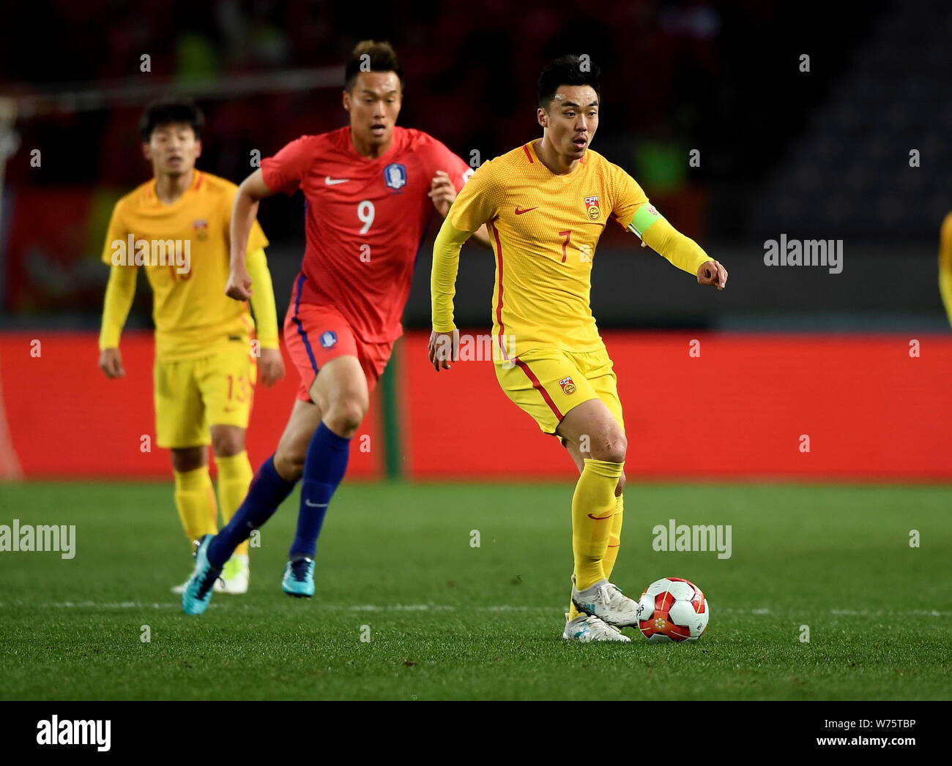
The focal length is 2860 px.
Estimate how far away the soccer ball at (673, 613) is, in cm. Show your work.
Edge pixels: (637, 610), (709, 609)
True size ≈ 26.8 cm
Size in the image = sqrt((709 - 637)^2 + (610 - 609)^2) = 72 px
Depth = focal length * true size / size in the image = 2860 * 26.8 / 72 = 1064.6 cm
